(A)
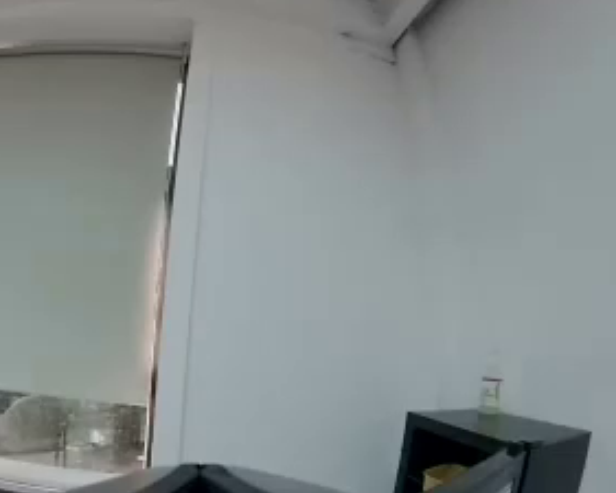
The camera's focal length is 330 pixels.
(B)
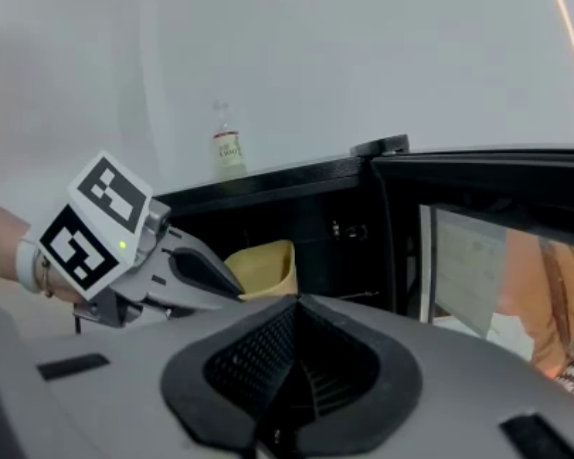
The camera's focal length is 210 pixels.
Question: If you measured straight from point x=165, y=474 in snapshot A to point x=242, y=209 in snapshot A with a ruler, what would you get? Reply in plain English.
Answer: 45.2 inches or so.

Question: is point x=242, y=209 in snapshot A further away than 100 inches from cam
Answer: No.

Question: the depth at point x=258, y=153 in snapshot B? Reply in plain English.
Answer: That's 22.4 inches.

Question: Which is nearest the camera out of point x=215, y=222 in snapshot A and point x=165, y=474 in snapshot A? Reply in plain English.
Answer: Point x=165, y=474 in snapshot A, by the look of it.

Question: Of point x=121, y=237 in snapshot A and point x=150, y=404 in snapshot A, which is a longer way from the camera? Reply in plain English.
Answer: It would be point x=121, y=237 in snapshot A.

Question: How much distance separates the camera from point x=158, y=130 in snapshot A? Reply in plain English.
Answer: Roughly 51.4 inches from the viewpoint.

